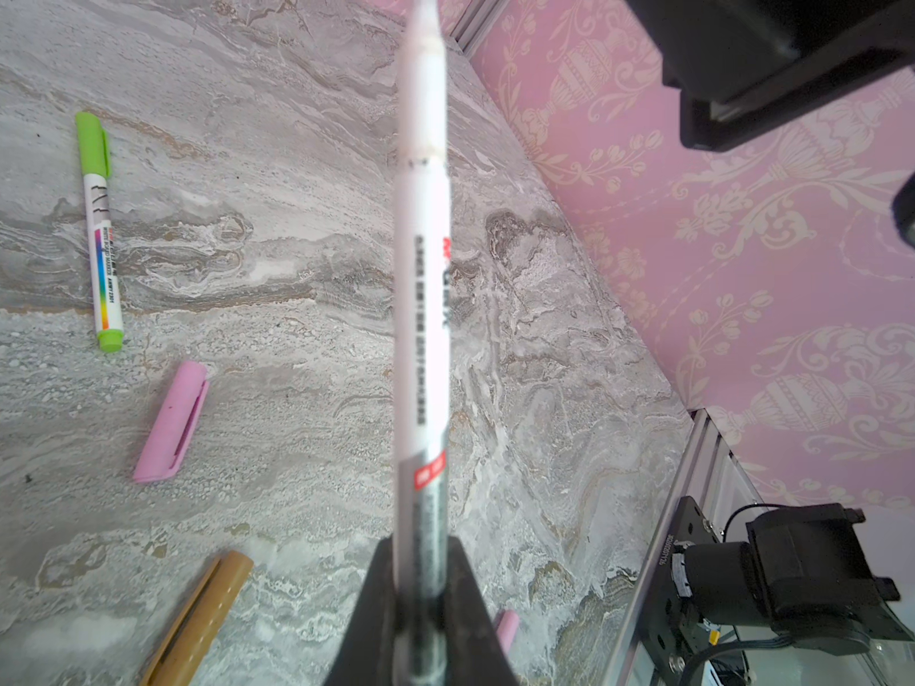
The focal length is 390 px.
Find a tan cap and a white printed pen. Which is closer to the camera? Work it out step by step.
Tan cap: pixel (201, 618), depth ≈ 16.7 cm
White printed pen: pixel (421, 309), depth ≈ 6.8 cm
Comparison: 6.8 < 16.7
Closer to the camera: white printed pen
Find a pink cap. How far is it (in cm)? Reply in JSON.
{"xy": [172, 425], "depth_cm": 19.0}
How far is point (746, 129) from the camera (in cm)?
10.7
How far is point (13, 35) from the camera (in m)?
0.234
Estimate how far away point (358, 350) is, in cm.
28.3
